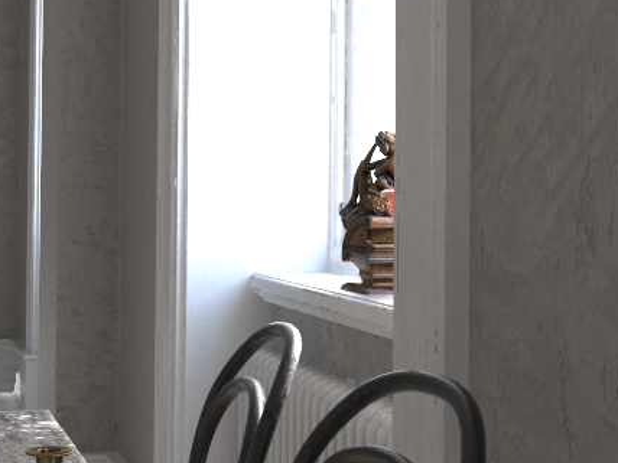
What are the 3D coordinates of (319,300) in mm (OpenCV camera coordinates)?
(21, 143, 2678)

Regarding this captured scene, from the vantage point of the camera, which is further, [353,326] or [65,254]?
[65,254]

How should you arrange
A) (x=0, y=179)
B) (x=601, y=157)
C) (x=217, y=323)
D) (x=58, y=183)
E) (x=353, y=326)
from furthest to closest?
(x=0, y=179) > (x=58, y=183) > (x=217, y=323) > (x=353, y=326) > (x=601, y=157)

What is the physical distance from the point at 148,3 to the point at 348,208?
1217 mm

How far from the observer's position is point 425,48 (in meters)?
1.70

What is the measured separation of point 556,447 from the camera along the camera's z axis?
4.72 ft

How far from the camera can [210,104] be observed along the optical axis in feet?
10.2

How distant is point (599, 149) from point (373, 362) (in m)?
1.26

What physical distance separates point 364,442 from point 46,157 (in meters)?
2.18

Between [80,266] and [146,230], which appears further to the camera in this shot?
[80,266]

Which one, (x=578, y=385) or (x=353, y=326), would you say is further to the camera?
(x=353, y=326)

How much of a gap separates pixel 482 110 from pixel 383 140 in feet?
3.21

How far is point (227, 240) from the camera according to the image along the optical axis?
315cm

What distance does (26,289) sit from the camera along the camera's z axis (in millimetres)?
6228

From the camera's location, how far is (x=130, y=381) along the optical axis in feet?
12.5

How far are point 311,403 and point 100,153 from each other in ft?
5.28

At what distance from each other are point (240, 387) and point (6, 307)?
5.19m

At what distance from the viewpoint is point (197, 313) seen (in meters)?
3.13

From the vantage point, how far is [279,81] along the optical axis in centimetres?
317

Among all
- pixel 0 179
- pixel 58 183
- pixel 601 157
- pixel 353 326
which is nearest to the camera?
pixel 601 157

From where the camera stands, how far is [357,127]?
3.16 m

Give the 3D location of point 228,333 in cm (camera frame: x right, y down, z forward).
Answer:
(-20, 25, 316)

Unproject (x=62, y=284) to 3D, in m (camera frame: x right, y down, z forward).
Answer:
(-0.76, 0.17, 3.92)
